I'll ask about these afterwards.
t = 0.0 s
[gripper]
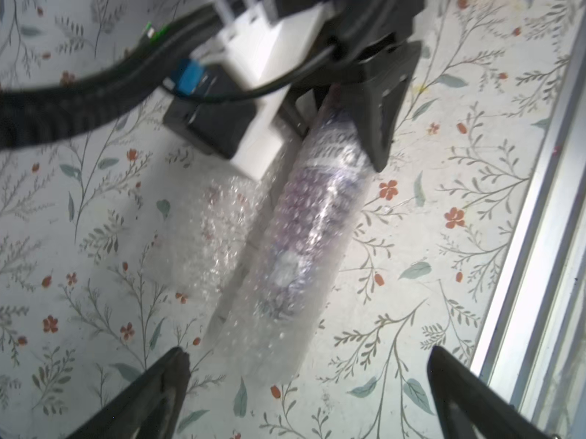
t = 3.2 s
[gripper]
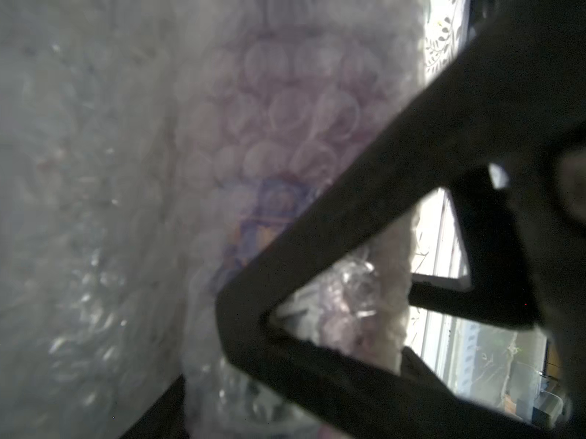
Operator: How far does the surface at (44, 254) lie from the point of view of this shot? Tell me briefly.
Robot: Estimated at 0.070 metres.
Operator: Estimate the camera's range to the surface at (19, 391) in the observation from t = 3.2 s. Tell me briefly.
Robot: About 0.070 metres from the camera.
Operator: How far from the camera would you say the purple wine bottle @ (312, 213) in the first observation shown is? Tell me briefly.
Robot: Close to 0.169 metres.
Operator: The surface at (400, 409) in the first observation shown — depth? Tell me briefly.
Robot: I'd say 0.207 metres.
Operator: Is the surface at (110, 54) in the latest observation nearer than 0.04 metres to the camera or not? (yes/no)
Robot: No.
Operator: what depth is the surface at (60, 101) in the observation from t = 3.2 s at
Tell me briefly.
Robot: Its depth is about 0.070 metres.
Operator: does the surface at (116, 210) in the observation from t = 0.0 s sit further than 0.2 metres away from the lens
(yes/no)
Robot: Yes.
